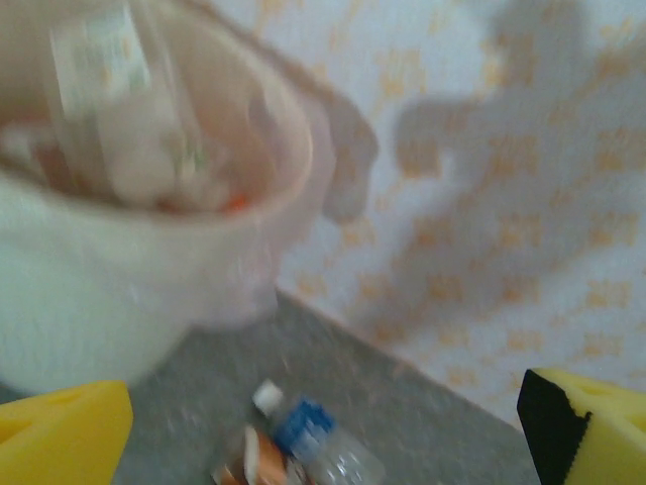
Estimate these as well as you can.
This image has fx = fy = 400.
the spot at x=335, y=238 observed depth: 52.7 cm
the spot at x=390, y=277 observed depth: 54.3 cm
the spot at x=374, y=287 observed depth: 56.1 cm
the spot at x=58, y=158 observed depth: 24.8 cm
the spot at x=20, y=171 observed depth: 23.0 cm
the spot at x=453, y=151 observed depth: 41.8 cm
